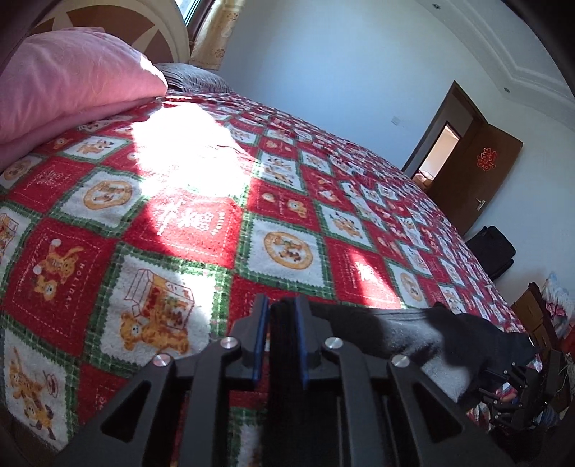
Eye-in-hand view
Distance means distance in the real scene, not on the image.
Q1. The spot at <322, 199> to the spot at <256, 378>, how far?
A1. 32.0 cm

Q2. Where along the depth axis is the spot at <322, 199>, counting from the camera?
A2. 35.1 cm

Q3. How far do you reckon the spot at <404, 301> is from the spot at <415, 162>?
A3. 480.2 cm

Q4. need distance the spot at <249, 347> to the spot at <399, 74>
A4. 275.4 cm

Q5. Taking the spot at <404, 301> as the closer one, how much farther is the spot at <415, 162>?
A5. 353.8 cm

